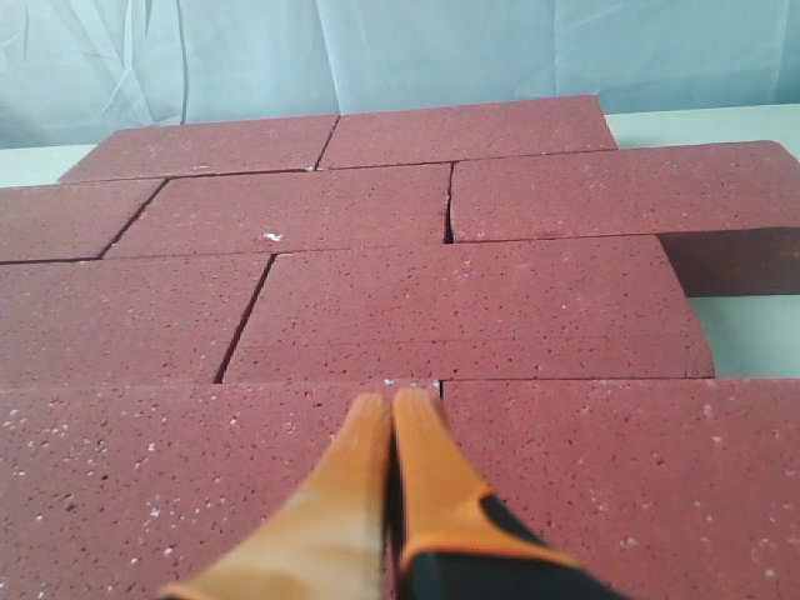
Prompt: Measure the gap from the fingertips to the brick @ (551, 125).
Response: 44.4 cm

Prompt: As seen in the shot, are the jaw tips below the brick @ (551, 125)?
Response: yes

